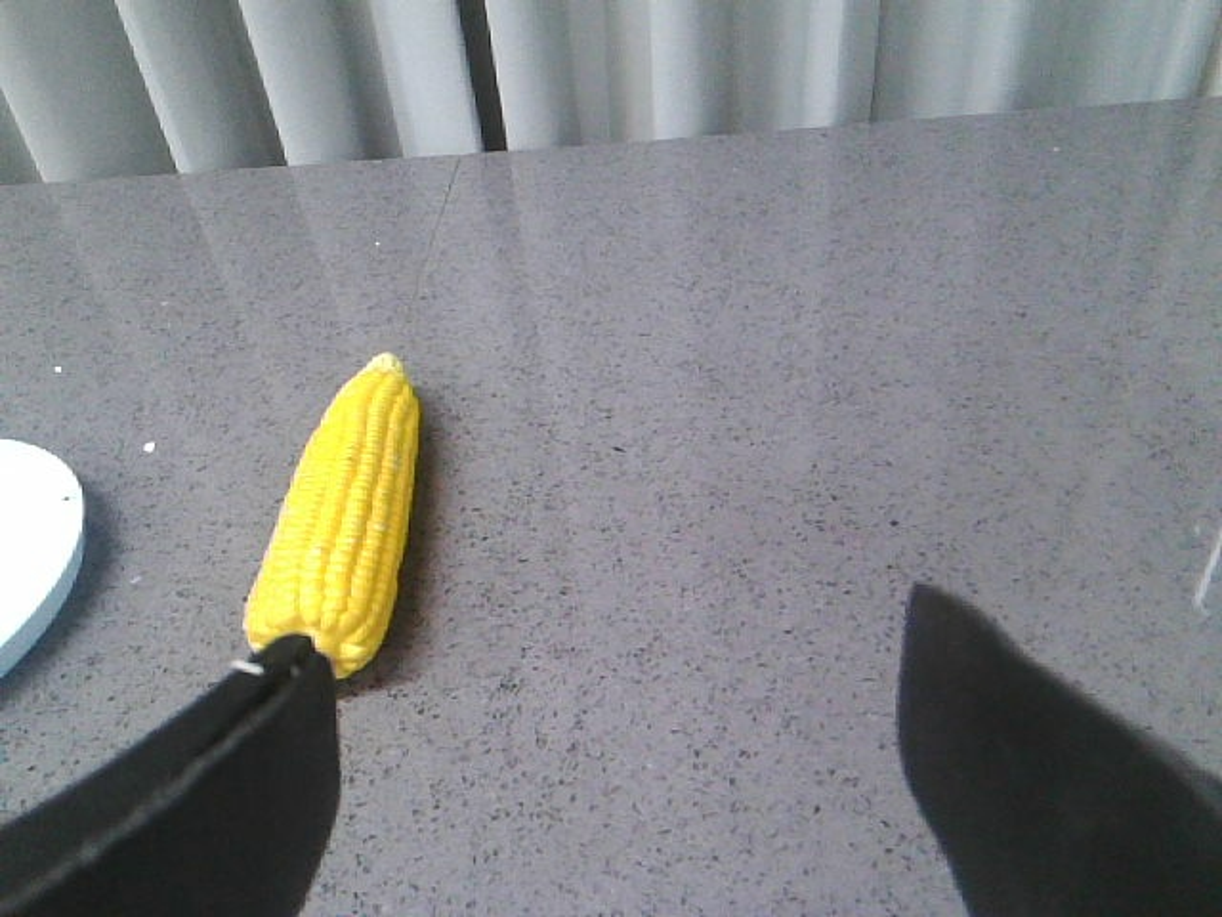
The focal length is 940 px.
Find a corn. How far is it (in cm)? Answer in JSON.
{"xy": [329, 574], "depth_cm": 32.9}
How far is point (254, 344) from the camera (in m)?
0.533
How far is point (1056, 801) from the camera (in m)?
0.081
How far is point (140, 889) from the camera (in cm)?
7.2
